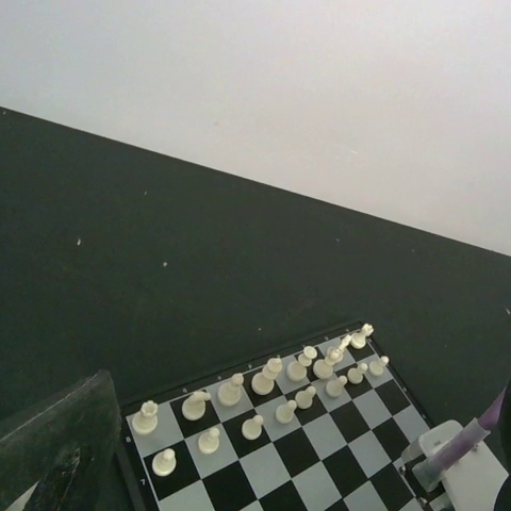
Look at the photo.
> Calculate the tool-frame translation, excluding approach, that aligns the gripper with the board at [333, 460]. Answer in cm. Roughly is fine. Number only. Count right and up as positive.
[2, -23]
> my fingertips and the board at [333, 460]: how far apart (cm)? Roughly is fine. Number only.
29
